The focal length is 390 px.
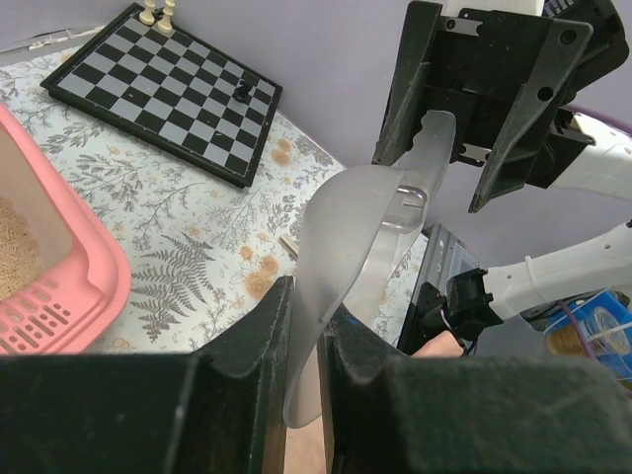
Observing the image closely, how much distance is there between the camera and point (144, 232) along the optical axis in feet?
1.651

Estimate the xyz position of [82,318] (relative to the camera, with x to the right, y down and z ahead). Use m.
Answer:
(-0.194, 0.067, 0.330)

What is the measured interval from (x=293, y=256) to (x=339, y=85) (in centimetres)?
37.6

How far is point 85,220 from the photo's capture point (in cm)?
36.1

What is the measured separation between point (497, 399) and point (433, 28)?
0.270 metres

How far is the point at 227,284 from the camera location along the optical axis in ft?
1.725

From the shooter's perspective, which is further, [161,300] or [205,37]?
[205,37]

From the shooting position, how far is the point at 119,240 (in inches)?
18.95

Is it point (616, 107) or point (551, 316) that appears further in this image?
point (551, 316)

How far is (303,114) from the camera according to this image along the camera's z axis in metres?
0.834

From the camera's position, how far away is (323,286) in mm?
115

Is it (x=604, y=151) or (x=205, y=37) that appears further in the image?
(x=205, y=37)

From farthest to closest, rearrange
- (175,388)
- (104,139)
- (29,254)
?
(104,139) → (29,254) → (175,388)

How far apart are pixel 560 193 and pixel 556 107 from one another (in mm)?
600

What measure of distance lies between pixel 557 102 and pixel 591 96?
19.66 inches

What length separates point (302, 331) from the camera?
0.361 feet

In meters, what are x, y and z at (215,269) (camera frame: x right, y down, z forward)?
(-0.126, 0.039, 0.528)

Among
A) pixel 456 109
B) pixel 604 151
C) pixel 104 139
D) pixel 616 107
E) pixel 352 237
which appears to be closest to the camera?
pixel 352 237

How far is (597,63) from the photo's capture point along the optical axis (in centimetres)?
29.6

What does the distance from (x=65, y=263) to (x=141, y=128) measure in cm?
28.6

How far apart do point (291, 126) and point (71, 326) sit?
589 mm

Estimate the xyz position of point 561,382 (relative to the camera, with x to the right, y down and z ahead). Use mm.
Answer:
(21, 12, 32)

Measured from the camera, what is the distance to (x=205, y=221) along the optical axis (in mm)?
563
